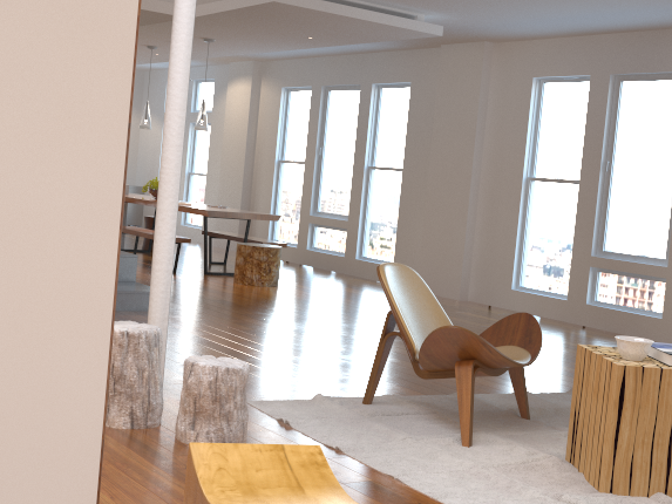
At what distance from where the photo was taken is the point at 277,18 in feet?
30.4

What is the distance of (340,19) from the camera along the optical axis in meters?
8.99

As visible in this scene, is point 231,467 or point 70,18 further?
point 231,467

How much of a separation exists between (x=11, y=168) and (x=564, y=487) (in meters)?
3.28

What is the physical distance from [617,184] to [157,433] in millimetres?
6261

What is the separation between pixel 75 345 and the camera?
138 centimetres

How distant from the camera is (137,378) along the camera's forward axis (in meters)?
4.39

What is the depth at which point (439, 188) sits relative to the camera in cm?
1121

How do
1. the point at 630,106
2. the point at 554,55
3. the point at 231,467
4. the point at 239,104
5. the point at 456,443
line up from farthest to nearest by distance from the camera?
1. the point at 239,104
2. the point at 554,55
3. the point at 630,106
4. the point at 456,443
5. the point at 231,467

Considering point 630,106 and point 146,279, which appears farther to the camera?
point 146,279

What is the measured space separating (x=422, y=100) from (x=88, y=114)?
1053 centimetres

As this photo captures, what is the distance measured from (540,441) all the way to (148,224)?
9.21 m

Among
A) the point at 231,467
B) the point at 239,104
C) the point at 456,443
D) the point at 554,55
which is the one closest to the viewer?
the point at 231,467

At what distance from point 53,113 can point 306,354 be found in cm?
540

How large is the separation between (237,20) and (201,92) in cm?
675

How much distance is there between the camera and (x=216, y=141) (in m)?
15.6

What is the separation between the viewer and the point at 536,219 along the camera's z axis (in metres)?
10.3

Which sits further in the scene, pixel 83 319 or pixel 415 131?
pixel 415 131

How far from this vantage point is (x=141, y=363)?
440cm

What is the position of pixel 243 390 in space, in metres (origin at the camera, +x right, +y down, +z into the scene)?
(-0.38, 0.57, 4.30)

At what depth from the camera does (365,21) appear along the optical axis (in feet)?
29.5

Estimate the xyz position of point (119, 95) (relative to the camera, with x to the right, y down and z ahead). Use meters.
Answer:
(-0.29, -0.21, 1.38)

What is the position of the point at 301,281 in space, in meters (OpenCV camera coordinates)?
(-0.37, 0.32, 11.32)
